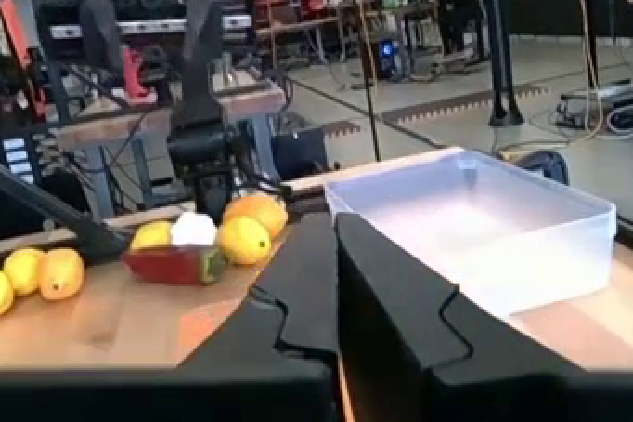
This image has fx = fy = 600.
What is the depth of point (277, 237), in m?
0.73
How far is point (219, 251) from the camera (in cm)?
67.9
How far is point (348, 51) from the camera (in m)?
5.17
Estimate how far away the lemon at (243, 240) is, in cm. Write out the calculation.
True size ≈ 5.4 cm
Opposite edges: (227, 257), (261, 223)
Size in pixels = √((261 − 227)² + (257 − 223)²) = 48 px
Depth = focal length × true size ÷ size in pixels = 600 × 5.4 ÷ 48 = 67.5 cm
